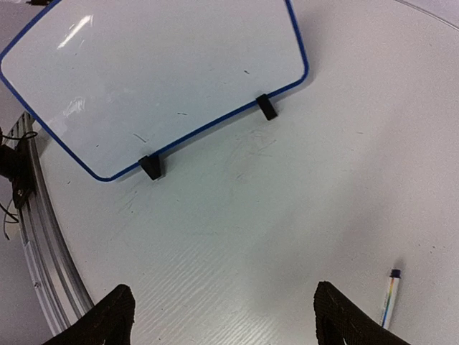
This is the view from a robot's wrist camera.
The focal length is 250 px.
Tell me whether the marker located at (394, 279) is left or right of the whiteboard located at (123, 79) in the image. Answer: Right.
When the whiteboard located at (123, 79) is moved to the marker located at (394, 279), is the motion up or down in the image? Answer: Down.
